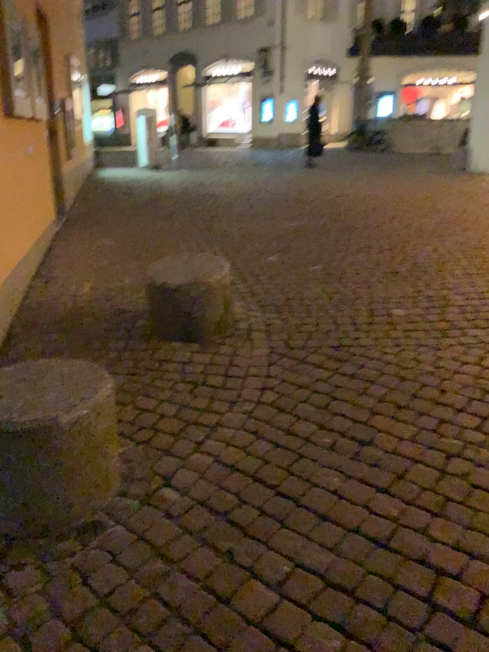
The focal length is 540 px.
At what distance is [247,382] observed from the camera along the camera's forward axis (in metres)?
2.63

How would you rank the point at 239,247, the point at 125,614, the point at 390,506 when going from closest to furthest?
the point at 125,614, the point at 390,506, the point at 239,247

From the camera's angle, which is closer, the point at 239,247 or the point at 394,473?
the point at 394,473

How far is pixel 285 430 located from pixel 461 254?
9.81 ft

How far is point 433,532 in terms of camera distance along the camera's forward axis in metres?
1.67

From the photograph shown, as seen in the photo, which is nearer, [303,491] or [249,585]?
[249,585]

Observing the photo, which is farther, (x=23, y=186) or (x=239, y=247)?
(x=239, y=247)

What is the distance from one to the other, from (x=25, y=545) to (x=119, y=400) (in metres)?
0.85

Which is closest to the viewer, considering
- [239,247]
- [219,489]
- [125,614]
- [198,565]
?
[125,614]

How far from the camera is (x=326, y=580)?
1.52 meters

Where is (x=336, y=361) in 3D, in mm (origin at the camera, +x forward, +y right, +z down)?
(2785, 476, 220)

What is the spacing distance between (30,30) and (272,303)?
2769 millimetres

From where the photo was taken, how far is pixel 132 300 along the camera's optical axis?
3600 mm

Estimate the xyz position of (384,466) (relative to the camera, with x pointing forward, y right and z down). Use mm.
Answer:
(1983, 516, 539)

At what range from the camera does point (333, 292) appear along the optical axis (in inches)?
148

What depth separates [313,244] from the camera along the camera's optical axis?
16.2ft

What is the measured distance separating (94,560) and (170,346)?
1.45 m

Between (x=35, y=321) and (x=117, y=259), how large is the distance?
4.42ft

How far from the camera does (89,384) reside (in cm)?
182

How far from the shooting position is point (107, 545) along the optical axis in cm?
171

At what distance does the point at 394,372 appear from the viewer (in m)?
2.65

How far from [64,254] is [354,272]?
2.37 metres

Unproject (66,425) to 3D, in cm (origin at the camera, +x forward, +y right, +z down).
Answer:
(168, -55, 33)
